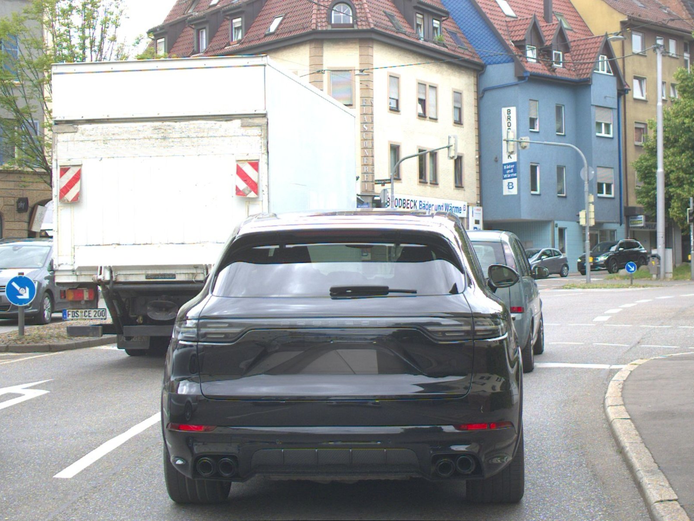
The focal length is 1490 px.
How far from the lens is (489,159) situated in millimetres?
77204

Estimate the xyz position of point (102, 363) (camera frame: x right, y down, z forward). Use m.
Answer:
(-3.02, 1.26, 18.30)

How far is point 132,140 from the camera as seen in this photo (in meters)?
16.7

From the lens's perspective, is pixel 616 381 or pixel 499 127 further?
pixel 499 127

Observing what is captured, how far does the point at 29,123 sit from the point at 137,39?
22.3ft

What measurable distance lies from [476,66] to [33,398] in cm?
6406

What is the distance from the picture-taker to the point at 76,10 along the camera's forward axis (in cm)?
4885

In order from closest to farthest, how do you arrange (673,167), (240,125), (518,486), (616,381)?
(518,486)
(616,381)
(240,125)
(673,167)

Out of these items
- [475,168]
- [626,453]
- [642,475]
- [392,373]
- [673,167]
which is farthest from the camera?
[475,168]

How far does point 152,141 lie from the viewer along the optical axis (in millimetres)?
16653

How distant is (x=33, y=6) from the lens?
56365mm

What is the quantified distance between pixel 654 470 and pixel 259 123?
8352mm

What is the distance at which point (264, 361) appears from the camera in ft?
24.0

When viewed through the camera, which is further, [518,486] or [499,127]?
[499,127]

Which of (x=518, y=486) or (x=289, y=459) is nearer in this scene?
(x=289, y=459)

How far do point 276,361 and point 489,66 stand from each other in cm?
7059

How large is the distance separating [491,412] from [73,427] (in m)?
5.47

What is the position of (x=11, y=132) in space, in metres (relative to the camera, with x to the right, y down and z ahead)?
(-11.68, -4.41, 51.59)

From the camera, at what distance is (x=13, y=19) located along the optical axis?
5584 cm

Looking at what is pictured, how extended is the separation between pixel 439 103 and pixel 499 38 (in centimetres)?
702

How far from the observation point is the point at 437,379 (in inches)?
288

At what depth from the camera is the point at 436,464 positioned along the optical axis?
7.33 m

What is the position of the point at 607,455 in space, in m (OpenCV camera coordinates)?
(1.78, 1.33, 10.22)
